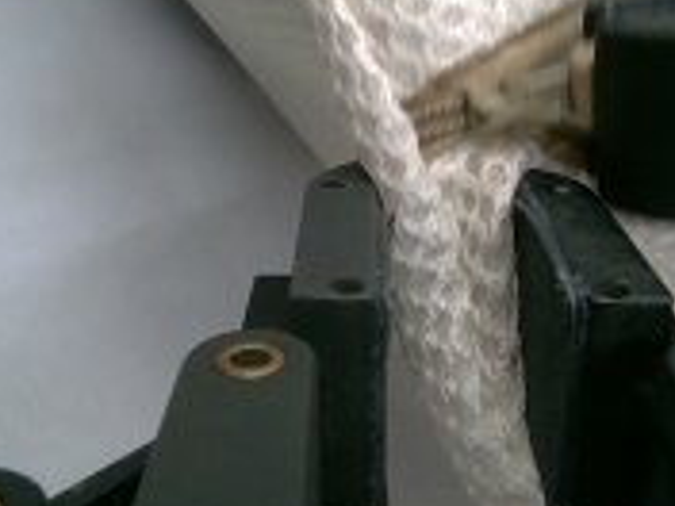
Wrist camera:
Which is at a greater distance from the camera, the point at <400, 90> or the point at <623, 323>?

The point at <400, 90>

Depth comparison between the point at <496, 205> and the point at <182, 59>: which is farther?

The point at <182, 59>

Which of the point at <182, 166> and the point at <558, 331> is at the front, depth-wise?

The point at <558, 331>

Tell me the distance from the viewpoint to the point at <500, 473>.

~0.094 m

Between the point at <500, 473> and the point at <400, 90>, what's the distance?

~0.045 m

